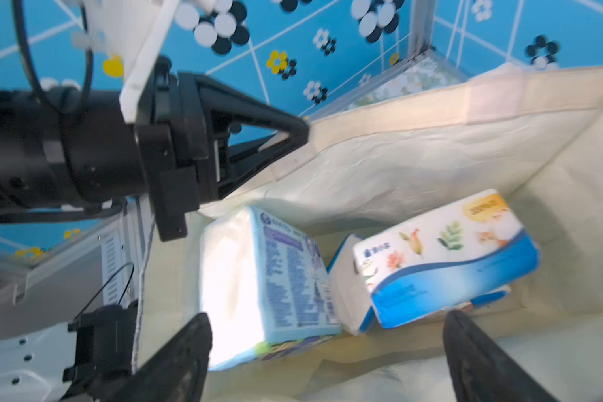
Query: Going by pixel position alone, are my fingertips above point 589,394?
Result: Yes.
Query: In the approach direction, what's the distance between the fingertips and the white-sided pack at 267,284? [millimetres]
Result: 78 mm.
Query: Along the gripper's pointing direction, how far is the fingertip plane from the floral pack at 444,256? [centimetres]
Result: 10.3 cm.
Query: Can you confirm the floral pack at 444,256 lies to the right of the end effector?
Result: Yes.
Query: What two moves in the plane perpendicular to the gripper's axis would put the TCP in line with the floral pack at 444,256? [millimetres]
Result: Right by 97 mm / down by 62 mm.
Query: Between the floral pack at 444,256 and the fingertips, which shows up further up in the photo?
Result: The floral pack at 444,256.
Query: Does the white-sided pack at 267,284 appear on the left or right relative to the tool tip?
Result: Left.
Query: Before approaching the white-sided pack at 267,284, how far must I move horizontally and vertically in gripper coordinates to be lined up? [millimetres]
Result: Left by 40 mm / down by 66 mm.
